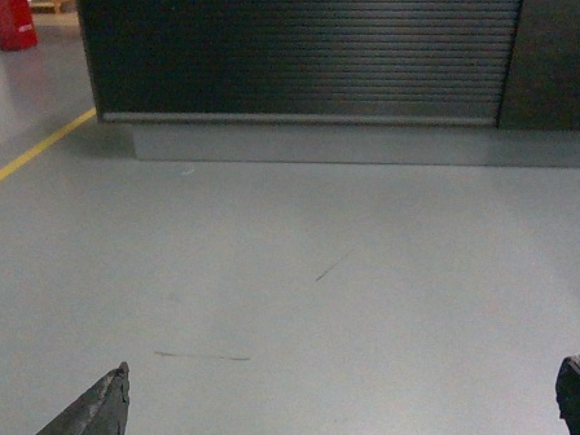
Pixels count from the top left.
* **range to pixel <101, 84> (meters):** 1.75
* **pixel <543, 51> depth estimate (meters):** 1.61
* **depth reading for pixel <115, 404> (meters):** 0.09
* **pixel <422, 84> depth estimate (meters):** 1.68
